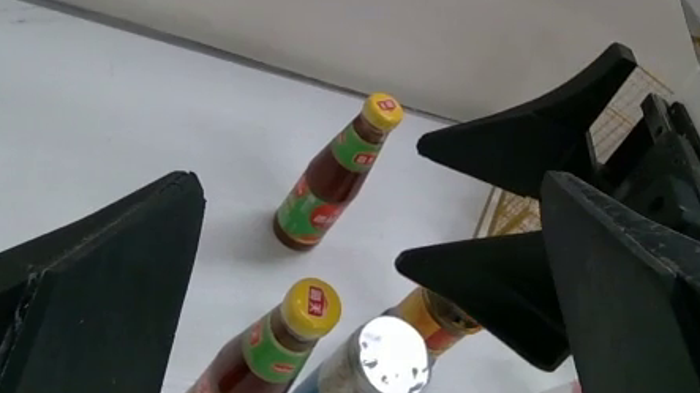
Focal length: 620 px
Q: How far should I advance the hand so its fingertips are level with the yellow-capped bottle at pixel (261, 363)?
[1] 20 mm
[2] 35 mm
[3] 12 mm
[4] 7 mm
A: [2] 35 mm
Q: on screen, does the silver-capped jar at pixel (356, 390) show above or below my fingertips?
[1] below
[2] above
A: [1] below
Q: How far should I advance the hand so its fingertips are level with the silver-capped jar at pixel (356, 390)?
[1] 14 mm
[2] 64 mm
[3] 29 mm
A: [3] 29 mm
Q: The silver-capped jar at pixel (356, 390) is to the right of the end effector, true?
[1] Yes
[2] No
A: [2] No
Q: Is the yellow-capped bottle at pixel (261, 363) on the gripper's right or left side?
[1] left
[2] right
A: [1] left
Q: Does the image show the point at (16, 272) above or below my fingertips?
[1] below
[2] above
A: [1] below
